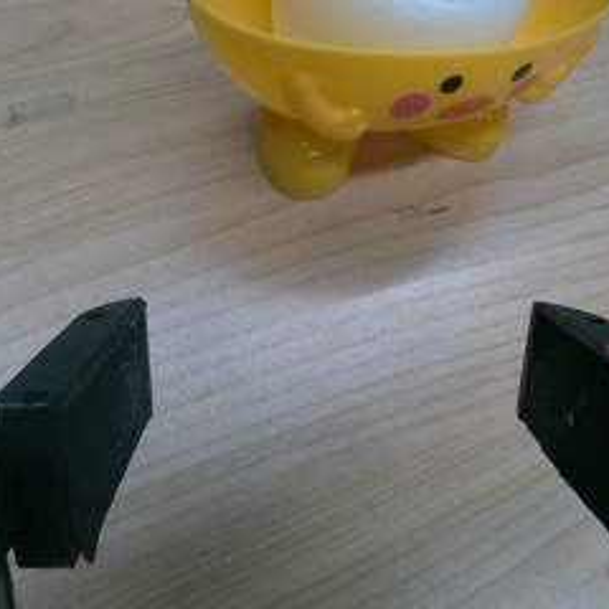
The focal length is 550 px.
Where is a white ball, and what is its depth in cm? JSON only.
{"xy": [353, 26], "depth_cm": 12.8}
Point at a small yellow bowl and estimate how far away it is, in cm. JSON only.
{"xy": [331, 92], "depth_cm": 13.1}
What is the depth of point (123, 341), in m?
0.087
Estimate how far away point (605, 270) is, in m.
0.174
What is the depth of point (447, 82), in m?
0.132
